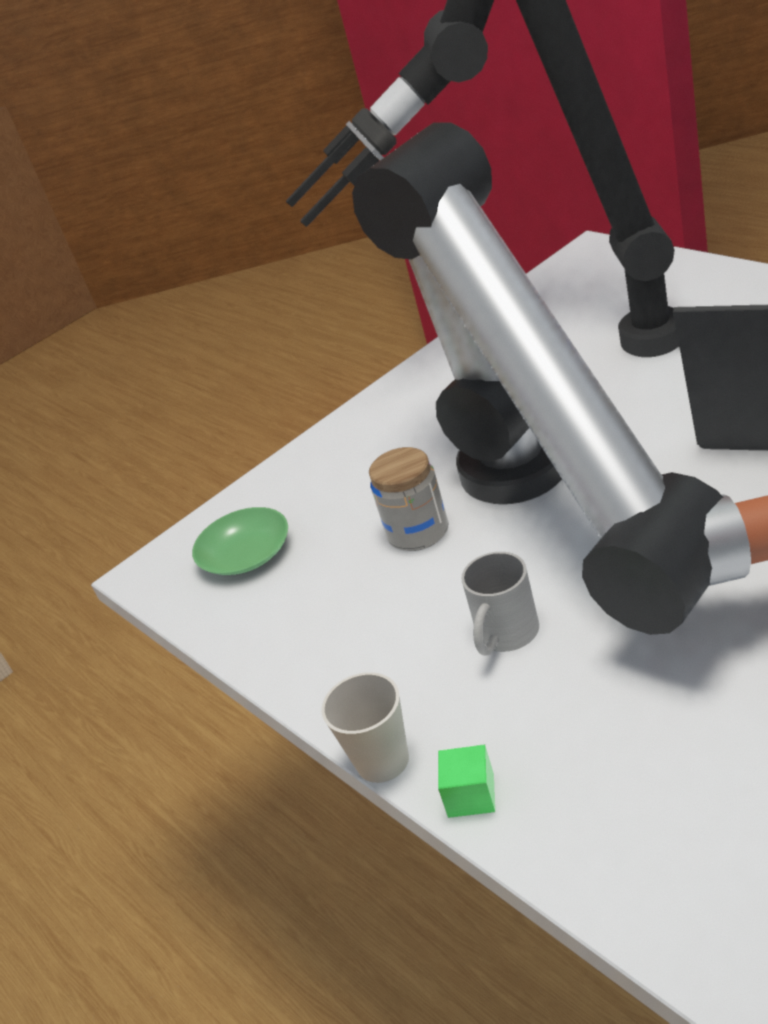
Range to the mug located at x=502, y=611? A rough figure will do.
=> 115 cm.
Find the depth of the cup located at x=364, y=710. A rough figure will do.
=> 111 cm.
I want to know how far the jar located at x=408, y=499 is from pixel x=473, y=243. A rough figure will do.
=> 30 cm.
Need depth of the cube located at x=466, y=781 from the camera. A rough figure will do.
=> 101 cm.
Depth estimate for the jar located at x=408, y=499, please. A rough figure will do.
=> 129 cm.
Compute the depth of pixel x=239, y=558 in camera coordinates. A rough figure will do.
=> 142 cm.
